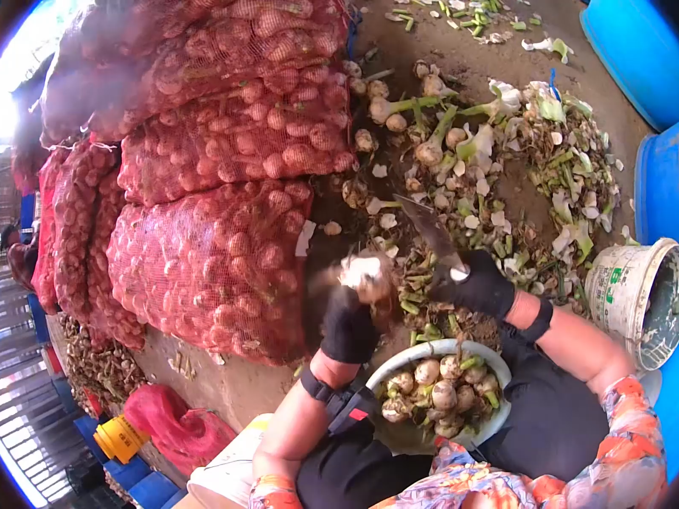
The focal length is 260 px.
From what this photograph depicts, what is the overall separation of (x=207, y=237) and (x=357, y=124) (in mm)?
389

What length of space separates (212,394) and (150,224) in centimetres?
57.1

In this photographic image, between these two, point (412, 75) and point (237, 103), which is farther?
point (412, 75)

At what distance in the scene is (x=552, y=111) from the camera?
34.3cm

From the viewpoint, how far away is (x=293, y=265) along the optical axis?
19.63 inches

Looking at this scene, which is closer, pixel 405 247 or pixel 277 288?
pixel 277 288

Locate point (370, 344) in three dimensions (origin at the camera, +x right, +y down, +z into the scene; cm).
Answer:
(3.6, 10.5, 28.8)

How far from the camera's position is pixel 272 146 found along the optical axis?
45.9 centimetres

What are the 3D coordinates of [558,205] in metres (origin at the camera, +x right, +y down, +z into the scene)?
(0.465, -0.108, 0.400)

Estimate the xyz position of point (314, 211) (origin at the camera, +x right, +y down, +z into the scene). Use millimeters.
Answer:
(-56, -95, 573)

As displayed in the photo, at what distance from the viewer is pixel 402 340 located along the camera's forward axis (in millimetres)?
544

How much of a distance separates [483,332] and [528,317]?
28.2 cm

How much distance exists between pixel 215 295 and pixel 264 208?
0.189 meters

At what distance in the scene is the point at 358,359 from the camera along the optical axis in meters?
0.285

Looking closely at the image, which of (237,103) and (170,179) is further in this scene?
(170,179)

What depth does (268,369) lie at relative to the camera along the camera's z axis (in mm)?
632

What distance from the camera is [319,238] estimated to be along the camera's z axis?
0.565 meters

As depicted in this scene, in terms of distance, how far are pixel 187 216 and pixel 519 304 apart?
1.978 feet

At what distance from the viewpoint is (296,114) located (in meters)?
0.423

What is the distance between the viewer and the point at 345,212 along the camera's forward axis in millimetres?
549

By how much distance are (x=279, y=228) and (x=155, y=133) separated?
40.2 centimetres
